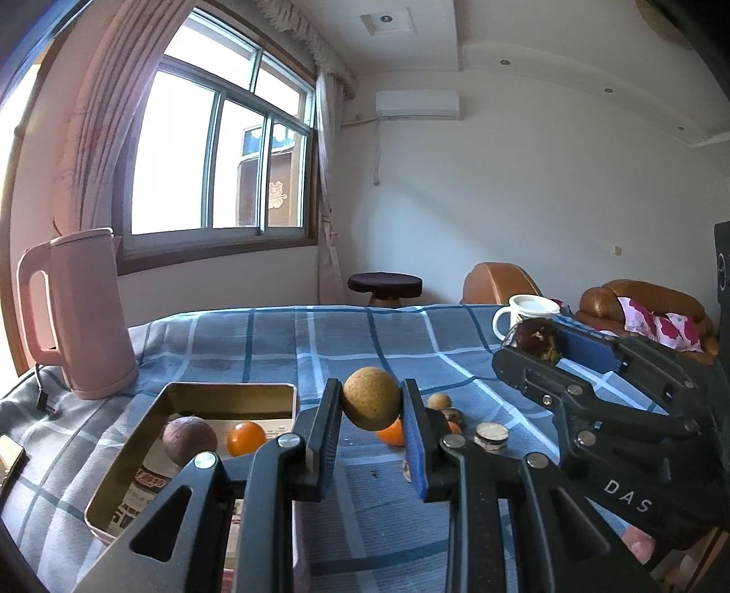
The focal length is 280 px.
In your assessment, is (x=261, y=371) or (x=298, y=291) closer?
(x=261, y=371)

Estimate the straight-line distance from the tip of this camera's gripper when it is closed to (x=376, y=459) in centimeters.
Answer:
13.8

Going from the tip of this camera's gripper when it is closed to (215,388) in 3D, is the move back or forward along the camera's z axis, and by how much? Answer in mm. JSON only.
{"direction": "forward", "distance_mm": 123}

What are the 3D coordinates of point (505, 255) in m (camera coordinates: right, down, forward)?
(1.266, -0.538, 2.310)

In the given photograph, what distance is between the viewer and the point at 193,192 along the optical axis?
46.69 inches

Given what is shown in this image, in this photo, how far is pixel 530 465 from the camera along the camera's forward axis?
6.0 cm

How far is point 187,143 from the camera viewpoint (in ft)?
3.391

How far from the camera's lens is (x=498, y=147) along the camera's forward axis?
2039mm

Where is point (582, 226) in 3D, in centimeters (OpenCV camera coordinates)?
(202.8, -82.6, 197.5)

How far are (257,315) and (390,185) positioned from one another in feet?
7.778

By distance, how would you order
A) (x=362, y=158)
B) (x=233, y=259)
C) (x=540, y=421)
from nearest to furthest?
(x=540, y=421)
(x=233, y=259)
(x=362, y=158)

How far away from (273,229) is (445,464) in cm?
210.1

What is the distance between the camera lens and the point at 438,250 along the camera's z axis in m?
2.490

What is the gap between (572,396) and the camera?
0.268ft

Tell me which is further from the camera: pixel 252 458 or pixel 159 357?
pixel 159 357

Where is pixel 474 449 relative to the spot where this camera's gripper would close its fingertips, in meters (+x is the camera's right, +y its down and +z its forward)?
(0.032, 0.005, -0.059)

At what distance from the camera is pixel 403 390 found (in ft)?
0.365

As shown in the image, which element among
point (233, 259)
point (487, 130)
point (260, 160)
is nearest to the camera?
point (233, 259)

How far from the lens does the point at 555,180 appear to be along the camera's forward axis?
1945 millimetres

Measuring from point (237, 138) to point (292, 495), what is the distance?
1.938m

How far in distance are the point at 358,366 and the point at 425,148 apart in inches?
99.22

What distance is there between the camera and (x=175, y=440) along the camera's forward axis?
169 millimetres

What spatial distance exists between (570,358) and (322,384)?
282 mm

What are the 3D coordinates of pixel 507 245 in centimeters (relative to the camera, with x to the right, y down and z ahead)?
(127.7, -63.1, 227.7)

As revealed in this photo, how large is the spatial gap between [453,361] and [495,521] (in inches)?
15.79

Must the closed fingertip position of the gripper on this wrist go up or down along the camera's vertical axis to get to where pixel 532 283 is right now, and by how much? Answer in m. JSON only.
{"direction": "up", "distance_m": 0.200}

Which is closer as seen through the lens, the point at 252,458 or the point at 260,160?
the point at 252,458
